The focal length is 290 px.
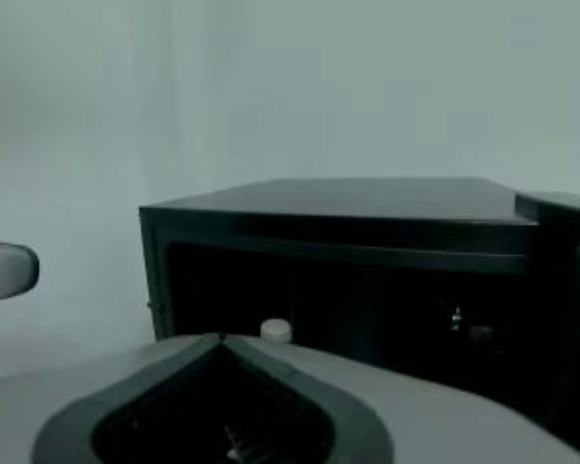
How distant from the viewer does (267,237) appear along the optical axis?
9.25 inches

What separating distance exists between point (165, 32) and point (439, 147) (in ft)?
2.006

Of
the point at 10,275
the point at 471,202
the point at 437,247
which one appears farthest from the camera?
the point at 471,202

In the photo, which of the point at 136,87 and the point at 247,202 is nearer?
the point at 247,202

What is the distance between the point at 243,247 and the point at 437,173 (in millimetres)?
393

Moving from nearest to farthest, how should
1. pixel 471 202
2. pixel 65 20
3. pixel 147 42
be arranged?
pixel 471 202, pixel 65 20, pixel 147 42

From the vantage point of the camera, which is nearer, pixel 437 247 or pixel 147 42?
pixel 437 247

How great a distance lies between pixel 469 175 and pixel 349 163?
20.5 centimetres

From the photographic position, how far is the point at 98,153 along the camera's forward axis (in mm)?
544

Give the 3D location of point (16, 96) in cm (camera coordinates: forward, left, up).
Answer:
(35.5, 48.3, 23.7)

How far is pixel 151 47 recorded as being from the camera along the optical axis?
1.821 feet

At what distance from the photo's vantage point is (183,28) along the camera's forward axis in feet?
1.752

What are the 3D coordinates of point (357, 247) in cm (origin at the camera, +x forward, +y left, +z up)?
(21.1, -4.7, -1.1)

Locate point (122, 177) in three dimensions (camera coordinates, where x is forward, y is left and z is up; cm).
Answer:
(61.0, 38.9, 12.4)

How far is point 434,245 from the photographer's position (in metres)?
0.194

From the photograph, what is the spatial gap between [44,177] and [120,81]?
30.0cm

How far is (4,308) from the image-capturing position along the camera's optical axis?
38.2 cm

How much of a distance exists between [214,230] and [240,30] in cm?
50.5

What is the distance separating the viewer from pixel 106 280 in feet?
1.950

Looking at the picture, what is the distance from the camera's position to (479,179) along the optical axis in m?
0.446

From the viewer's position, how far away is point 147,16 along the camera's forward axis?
1.760ft

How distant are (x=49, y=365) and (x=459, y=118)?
898 millimetres

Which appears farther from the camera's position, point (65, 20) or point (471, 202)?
point (65, 20)
